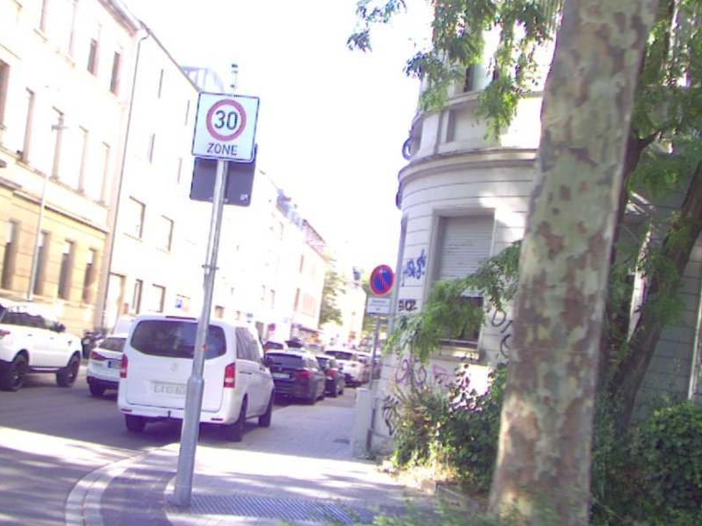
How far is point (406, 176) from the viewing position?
45.5ft

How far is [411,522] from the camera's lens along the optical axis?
8387 millimetres

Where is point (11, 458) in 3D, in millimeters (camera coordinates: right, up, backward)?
(-3815, -2110, -9173)

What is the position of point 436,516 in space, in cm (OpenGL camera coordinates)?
(86, -249, -883)

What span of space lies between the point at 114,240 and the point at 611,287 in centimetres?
3072

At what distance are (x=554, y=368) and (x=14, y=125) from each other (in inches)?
894

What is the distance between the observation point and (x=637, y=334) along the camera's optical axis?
8.55 m

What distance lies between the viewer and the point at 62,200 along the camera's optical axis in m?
28.6

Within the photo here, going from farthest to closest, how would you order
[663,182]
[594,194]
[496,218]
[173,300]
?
[173,300]
[496,218]
[663,182]
[594,194]

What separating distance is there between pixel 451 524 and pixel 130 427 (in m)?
6.55

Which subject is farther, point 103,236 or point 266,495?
point 103,236

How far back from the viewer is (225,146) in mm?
8009

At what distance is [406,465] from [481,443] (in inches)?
95.2

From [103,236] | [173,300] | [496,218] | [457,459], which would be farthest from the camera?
[173,300]

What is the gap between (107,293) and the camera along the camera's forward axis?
32802 millimetres

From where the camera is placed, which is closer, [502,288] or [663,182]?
[663,182]

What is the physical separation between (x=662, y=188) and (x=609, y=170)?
16.0ft

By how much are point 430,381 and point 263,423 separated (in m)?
5.09

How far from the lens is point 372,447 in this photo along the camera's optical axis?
44.3 feet

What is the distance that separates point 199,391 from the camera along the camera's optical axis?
1269cm

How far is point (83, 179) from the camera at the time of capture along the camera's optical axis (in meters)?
30.4

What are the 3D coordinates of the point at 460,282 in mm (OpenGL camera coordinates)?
(1515, -284, -12655)

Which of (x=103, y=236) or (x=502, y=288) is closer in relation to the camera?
(x=502, y=288)
